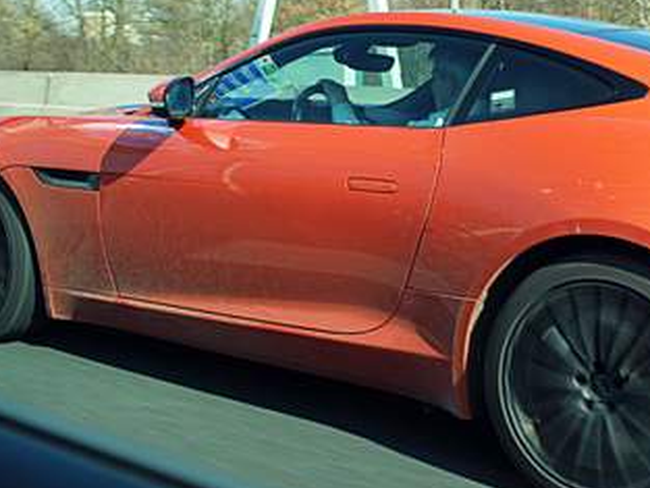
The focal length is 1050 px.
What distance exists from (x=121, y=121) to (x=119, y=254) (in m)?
0.55

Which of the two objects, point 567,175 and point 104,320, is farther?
point 104,320

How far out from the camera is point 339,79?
3.83 m

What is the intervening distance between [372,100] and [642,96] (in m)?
1.04

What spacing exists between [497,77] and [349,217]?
0.65 m

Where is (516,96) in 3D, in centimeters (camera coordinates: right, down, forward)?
(60, -46, 324)

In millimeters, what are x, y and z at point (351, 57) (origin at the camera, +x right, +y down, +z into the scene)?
(99, -685, 3836)

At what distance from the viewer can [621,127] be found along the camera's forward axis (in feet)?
9.70

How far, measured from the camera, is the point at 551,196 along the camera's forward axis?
2.95 m

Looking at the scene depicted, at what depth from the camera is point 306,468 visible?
10.6ft

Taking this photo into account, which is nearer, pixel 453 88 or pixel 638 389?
pixel 638 389

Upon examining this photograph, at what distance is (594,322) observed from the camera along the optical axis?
2.90 m

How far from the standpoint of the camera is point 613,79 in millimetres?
3085

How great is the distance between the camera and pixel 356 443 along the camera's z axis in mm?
3443

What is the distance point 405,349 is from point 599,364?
0.65 meters

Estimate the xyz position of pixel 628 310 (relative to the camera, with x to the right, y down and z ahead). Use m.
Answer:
(0.83, 0.18, 2.84)

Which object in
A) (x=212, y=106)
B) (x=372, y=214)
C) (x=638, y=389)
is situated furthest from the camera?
(x=212, y=106)

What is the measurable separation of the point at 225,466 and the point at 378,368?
1.83 ft

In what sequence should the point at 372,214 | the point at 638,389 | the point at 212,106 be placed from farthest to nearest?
the point at 212,106
the point at 372,214
the point at 638,389

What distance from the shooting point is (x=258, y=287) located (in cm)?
368

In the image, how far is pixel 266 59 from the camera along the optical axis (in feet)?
13.2

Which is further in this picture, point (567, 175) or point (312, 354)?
point (312, 354)

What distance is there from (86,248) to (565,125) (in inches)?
81.1
